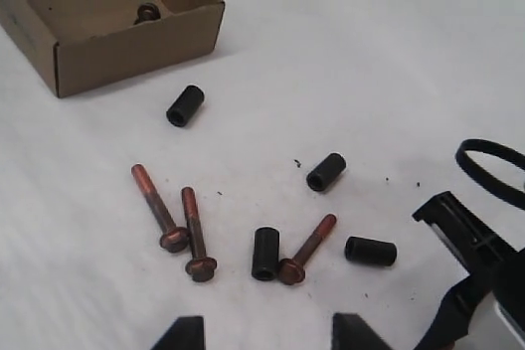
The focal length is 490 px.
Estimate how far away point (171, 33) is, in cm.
38.9
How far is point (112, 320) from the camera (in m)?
0.28
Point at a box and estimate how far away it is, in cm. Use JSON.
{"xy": [141, 50], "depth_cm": 38.1}
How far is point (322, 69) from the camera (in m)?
0.48
